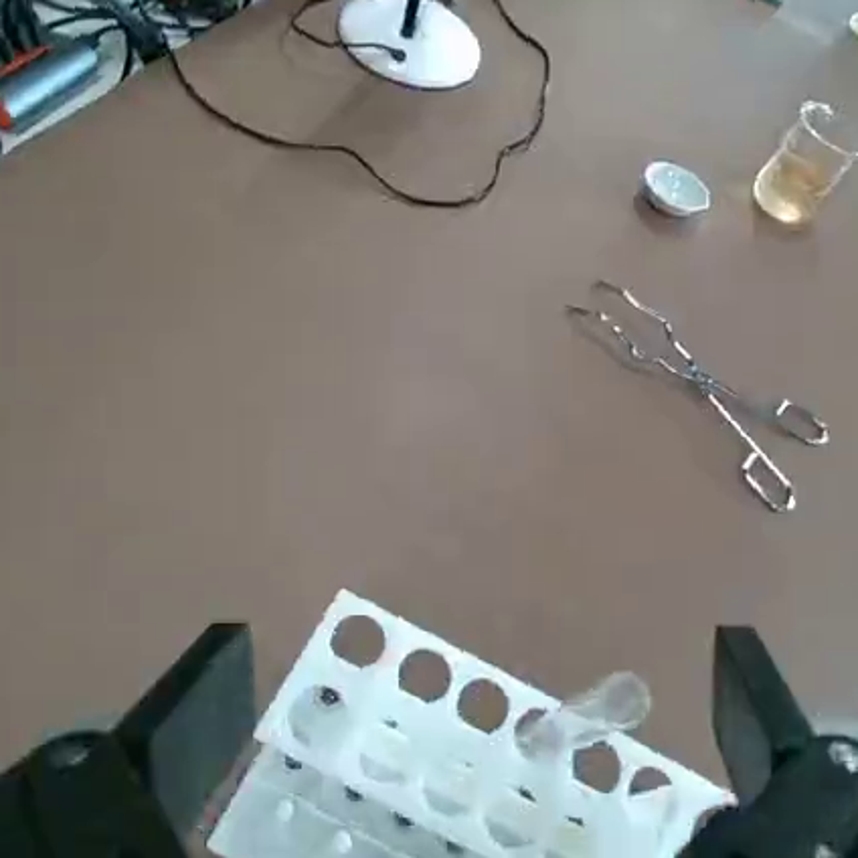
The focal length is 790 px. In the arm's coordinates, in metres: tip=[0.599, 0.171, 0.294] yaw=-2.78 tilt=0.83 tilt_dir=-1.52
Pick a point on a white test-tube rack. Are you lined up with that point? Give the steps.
White test-tube rack: at (369, 767)
Going straight down, the gripper lands at: (361, 801)
Gap right in the picture ≈ 0.001 m
Gap up in the picture ≈ 0.012 m
Picture right, in the arm's axes = (cos(yaw), sin(yaw)) = (cos(-2.78), sin(-2.78)) = (-0.935, -0.354)
Picture up, in the arm's axes = (-sin(yaw), cos(yaw)) = (0.354, -0.935)
Move = gap right × picture right + gap up × picture up = 0.001 × (-0.935, -0.354) + 0.012 × (0.354, -0.935) = (0.003, -0.012) m
Goal = tip + move = (0.599, 0.171) + (0.003, -0.012) = (0.602, 0.159) m
Distance to move = √(0.003² + (-0.012)²) = 0.012 m
Lined up (within 0.02 m)? 0.012 < 0.02, so yes
